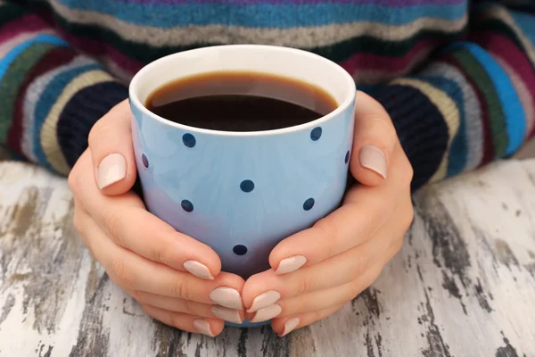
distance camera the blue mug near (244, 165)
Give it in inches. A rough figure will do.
14
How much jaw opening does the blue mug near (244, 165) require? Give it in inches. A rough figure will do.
4
